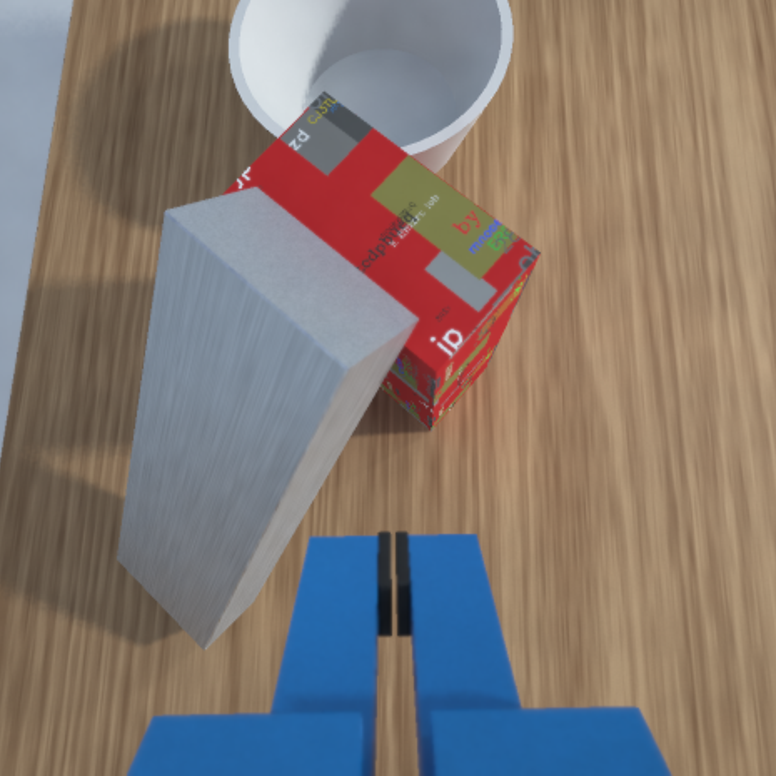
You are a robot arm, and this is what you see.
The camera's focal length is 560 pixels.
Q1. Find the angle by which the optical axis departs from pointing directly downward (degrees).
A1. 12

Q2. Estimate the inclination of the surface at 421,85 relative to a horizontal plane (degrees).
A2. 0

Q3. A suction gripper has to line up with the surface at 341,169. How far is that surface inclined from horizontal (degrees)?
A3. 0

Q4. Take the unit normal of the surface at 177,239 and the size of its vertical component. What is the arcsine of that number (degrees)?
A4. 41

